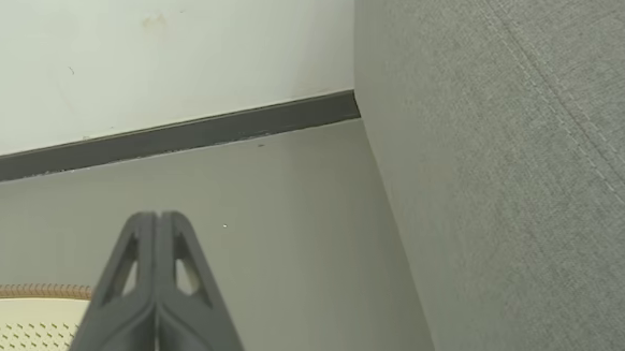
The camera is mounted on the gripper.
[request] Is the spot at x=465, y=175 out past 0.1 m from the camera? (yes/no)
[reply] Yes
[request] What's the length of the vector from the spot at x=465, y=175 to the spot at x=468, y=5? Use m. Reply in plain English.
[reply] Straight-line distance, the spot at x=465, y=175 to the spot at x=468, y=5: 0.102 m.
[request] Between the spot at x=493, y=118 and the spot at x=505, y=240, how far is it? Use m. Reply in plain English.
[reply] The distance separating the spot at x=505, y=240 and the spot at x=493, y=118 is roughly 0.062 m.
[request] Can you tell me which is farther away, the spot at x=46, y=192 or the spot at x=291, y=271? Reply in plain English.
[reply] Comparing the spot at x=46, y=192 with the spot at x=291, y=271, the object at greater depth is the spot at x=46, y=192.
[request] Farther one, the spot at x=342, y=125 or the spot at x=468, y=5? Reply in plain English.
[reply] Depth comparison of the spot at x=342, y=125 and the spot at x=468, y=5: the farther is the spot at x=342, y=125.
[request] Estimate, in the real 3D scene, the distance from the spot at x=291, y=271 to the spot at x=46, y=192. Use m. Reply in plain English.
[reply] A string stretched from the spot at x=291, y=271 to the spot at x=46, y=192 would measure 0.402 m.
